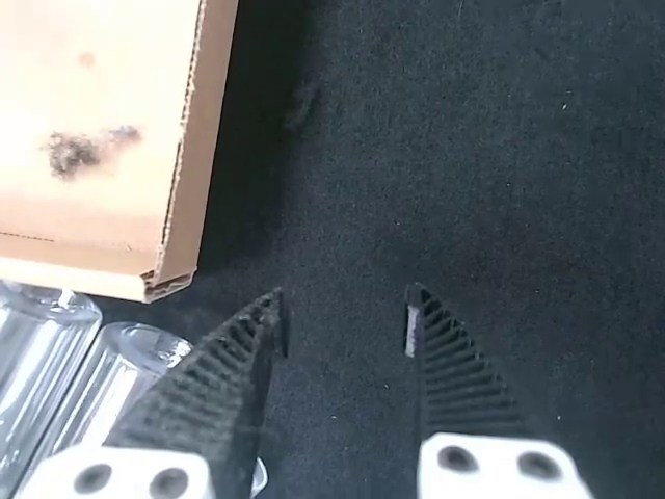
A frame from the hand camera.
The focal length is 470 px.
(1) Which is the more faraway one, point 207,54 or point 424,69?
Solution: Point 424,69
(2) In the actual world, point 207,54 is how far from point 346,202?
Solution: 7.1 cm
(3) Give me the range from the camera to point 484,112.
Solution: 18.1 cm
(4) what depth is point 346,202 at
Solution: 18.2 cm
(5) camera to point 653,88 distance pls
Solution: 18.1 cm
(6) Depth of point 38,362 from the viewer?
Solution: 17.4 cm
